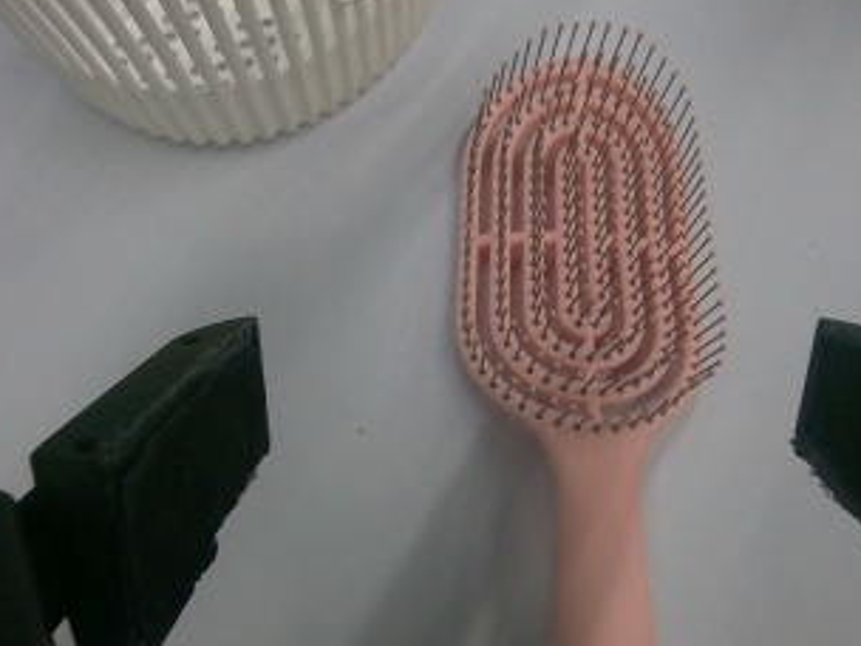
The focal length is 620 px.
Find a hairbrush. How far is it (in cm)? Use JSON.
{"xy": [590, 293], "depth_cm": 17.7}
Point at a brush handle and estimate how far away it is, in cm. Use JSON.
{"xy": [601, 579], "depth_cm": 14.0}
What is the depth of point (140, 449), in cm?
6.4
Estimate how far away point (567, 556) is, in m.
0.143
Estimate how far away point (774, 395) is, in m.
0.183
